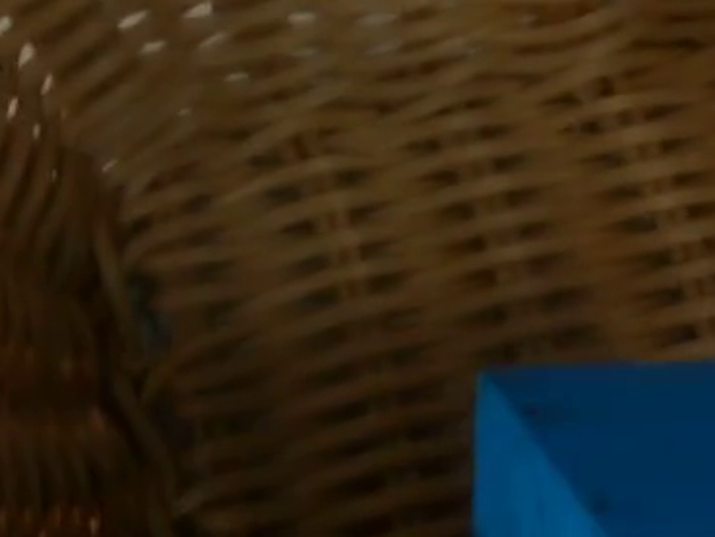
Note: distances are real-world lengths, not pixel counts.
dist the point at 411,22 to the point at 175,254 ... 4.8 cm
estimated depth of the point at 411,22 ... 17.4 cm
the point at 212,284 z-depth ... 17.0 cm
